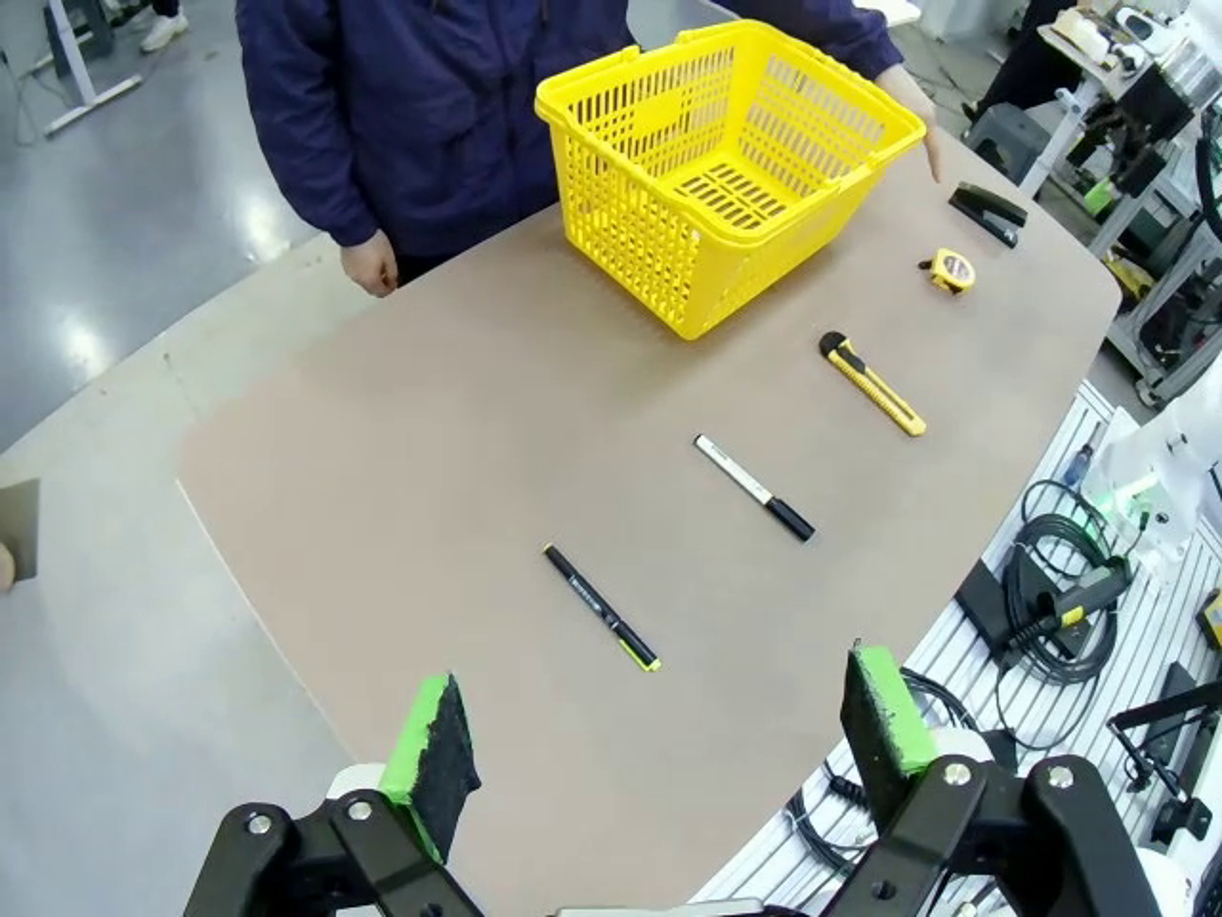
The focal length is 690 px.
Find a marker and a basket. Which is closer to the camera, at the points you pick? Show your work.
Marker: at (617, 625), depth ~ 54.2 cm
Basket: at (718, 153), depth ~ 81.5 cm
Comparison: 54.2 < 81.5
Answer: marker
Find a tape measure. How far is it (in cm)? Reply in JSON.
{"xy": [951, 272], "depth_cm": 78.5}
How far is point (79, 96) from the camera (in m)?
2.129
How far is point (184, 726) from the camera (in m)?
1.187
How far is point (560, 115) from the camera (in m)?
0.547
